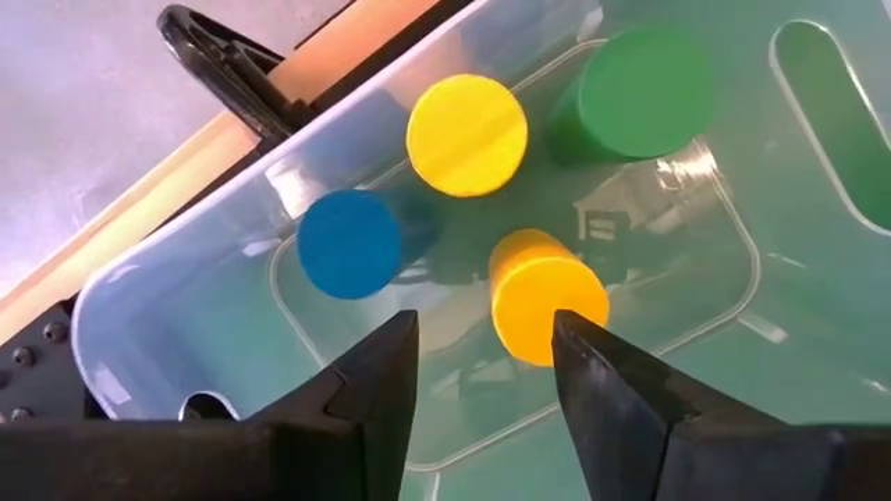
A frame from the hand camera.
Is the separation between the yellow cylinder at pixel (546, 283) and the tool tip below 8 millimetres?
no

